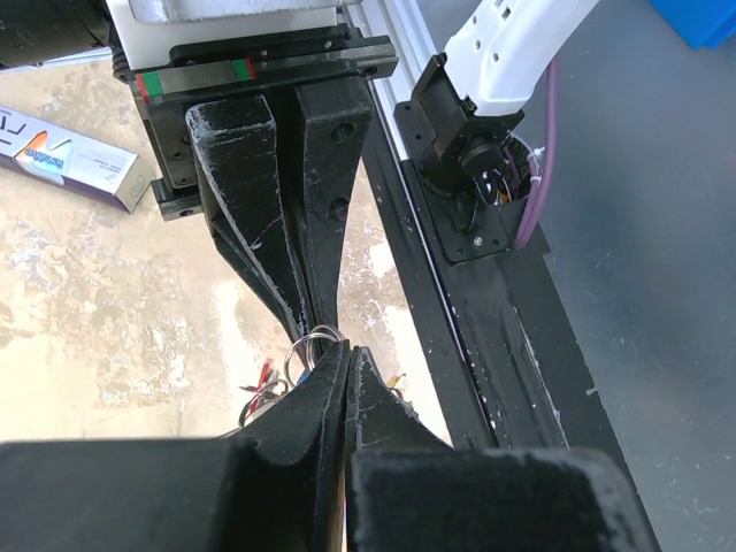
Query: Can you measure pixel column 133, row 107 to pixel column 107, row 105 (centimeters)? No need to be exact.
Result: 3 cm
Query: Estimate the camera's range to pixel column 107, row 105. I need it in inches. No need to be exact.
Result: 19 in
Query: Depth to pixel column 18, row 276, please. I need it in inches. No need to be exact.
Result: 17 in
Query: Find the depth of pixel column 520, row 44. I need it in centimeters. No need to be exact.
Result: 29 cm
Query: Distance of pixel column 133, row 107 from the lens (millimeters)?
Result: 491 mm
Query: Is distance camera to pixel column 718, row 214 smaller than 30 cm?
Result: nope
